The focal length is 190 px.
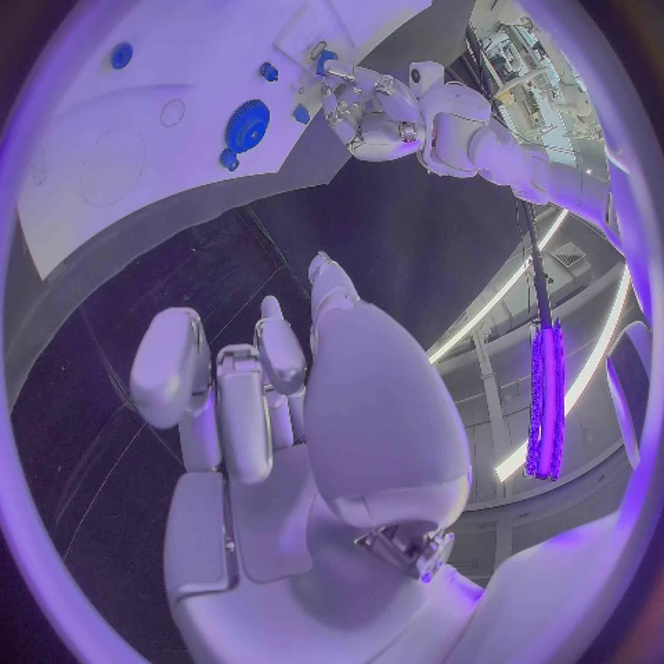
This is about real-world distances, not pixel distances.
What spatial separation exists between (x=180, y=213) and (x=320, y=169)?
0.444 meters

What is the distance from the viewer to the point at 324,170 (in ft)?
1.731

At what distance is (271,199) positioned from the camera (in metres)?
0.785

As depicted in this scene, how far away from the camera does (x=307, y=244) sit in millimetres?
893

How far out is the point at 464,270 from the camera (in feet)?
3.165

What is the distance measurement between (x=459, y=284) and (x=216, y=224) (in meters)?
1.392

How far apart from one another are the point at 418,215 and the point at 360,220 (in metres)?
0.315

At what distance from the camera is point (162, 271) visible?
21.07 inches

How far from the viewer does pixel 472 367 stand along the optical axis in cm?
228.4

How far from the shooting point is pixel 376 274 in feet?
3.215

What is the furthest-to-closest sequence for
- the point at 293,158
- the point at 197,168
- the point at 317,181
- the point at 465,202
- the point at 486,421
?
the point at 486,421, the point at 465,202, the point at 317,181, the point at 293,158, the point at 197,168

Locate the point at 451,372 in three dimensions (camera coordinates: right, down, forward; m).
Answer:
(1.962, 0.516, 2.502)

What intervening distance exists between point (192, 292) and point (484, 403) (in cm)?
323.4

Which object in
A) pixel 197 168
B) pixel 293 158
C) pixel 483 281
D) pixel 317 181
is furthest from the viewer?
pixel 483 281

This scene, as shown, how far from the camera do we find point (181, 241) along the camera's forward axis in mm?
589

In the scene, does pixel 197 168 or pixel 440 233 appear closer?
pixel 197 168

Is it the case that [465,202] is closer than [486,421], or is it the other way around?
[465,202]

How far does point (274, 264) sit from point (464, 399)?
283.8 cm

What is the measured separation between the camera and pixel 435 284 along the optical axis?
1.008m

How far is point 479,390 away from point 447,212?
228.5 centimetres

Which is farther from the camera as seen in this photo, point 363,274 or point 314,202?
point 363,274

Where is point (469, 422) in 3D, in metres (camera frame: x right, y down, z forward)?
(2.104, 1.069, 2.132)

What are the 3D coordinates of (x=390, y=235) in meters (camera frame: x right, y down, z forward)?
(0.334, -0.396, 0.882)
